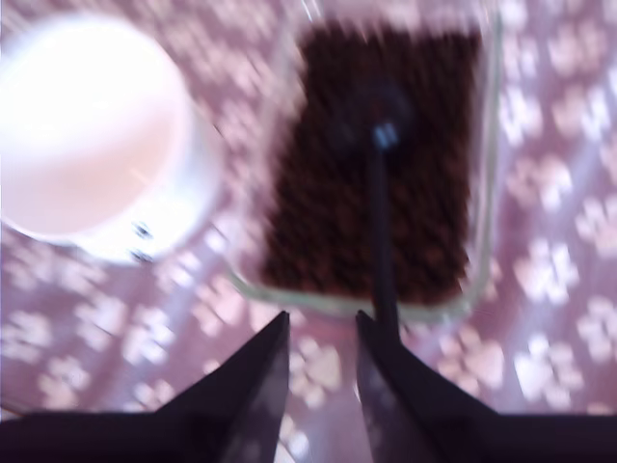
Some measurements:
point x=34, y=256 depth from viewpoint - 0.300 metres
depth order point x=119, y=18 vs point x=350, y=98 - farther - point x=119, y=18
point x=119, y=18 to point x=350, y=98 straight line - 0.270 metres
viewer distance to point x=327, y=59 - 0.254 metres
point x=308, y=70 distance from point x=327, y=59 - 0.012 metres
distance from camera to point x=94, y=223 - 0.234 metres
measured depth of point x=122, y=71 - 0.254 metres
